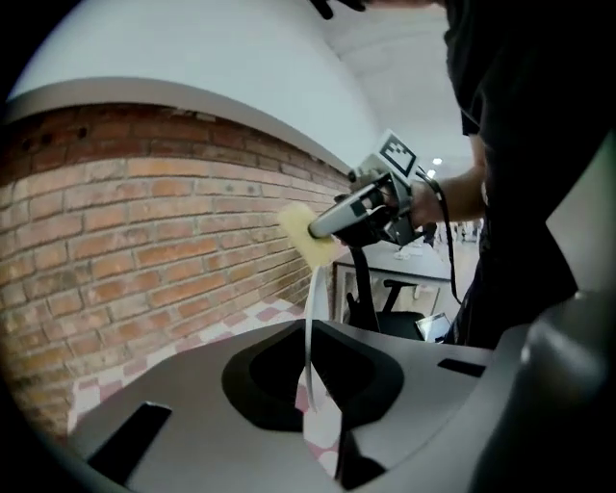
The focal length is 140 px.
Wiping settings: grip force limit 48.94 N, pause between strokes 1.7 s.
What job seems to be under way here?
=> Someone seems to be wiping a thin white object, perhaps a plate, with a sponge while a gripper holds it.
Estimate the camera's range to point x=206, y=156.
=> 0.353 metres
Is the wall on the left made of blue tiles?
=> No, it's made of reddish bricks.
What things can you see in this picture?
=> A brick wall, a checked cloth, a yellow sponge, a thin white object, a person in dark clothes holding a gripper device, a table and a chair.
How far does the camera sit from the sponge at x=306, y=234?
=> 0.185 metres
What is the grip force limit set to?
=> 48.94 N
Tell me the distance from the viewpoint to point x=218, y=208.
=> 0.409 metres
